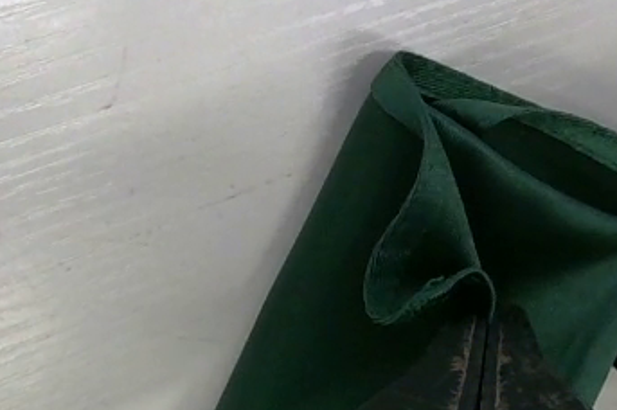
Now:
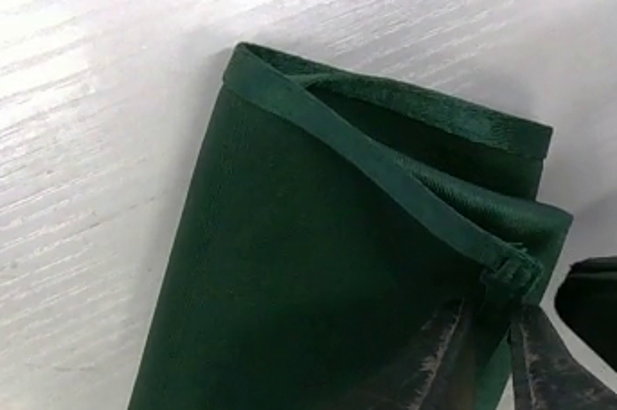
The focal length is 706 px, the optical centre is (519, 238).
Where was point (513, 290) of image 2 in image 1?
moved
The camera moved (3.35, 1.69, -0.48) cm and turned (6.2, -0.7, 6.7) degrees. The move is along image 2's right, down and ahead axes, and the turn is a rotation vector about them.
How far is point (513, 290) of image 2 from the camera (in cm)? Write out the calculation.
Match in image 1: it moved, so can't triangulate
Estimated depth ≈ 16.1 cm
